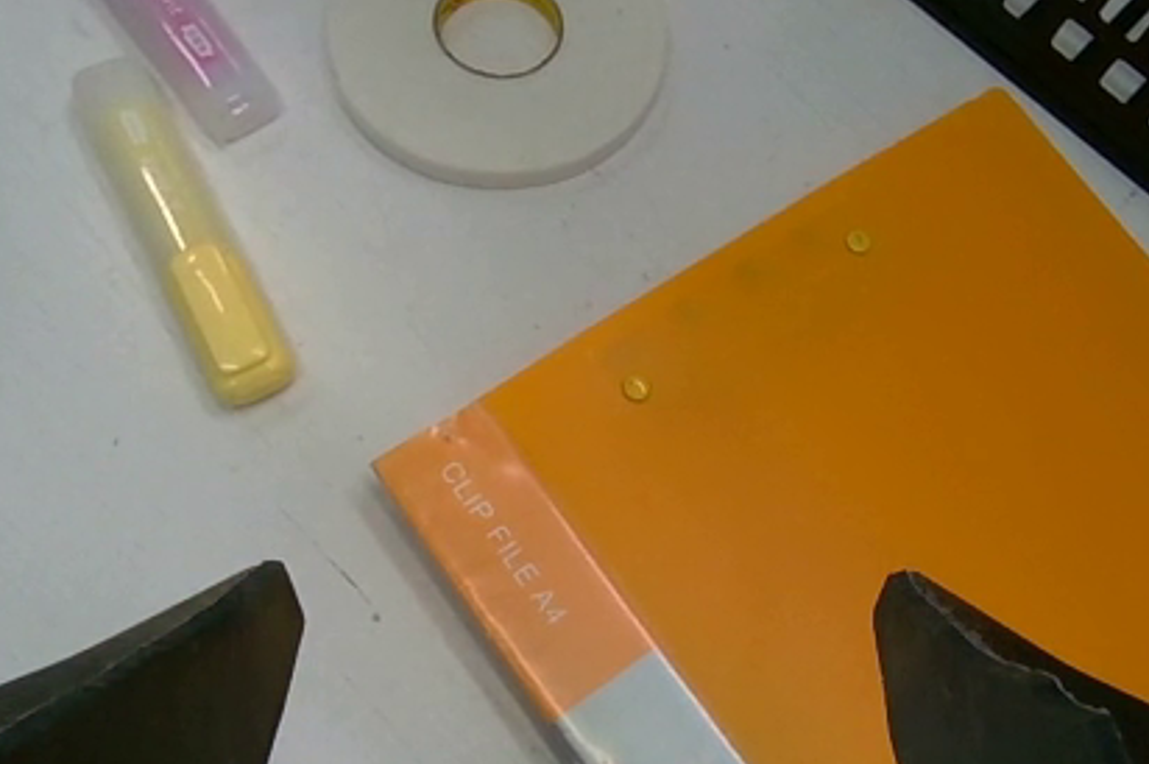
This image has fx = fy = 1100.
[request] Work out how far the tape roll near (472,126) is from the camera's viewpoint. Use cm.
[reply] I'd say 34.0 cm.
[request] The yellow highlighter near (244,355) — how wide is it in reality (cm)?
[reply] About 2.2 cm.
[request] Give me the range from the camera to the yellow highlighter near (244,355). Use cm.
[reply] 30.3 cm.
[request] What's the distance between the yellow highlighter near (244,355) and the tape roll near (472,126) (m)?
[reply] Roughly 0.102 m.
